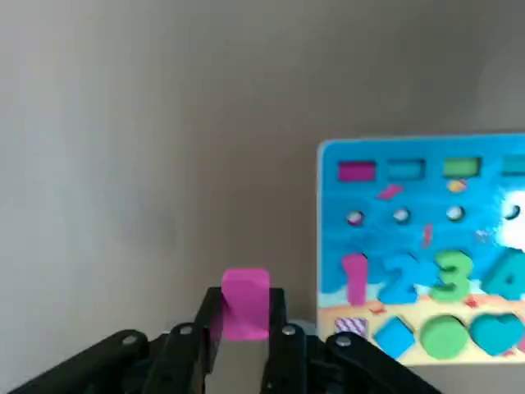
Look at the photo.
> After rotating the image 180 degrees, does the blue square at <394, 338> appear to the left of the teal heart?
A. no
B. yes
A
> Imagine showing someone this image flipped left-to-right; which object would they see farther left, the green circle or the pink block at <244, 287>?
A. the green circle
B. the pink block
A
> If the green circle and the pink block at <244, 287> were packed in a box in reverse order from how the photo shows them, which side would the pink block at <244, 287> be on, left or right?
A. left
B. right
B
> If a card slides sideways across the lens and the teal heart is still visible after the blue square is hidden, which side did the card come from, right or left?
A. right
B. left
B
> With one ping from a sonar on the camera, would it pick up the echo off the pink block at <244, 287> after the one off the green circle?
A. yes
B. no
B
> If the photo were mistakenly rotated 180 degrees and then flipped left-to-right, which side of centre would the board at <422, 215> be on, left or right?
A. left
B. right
B
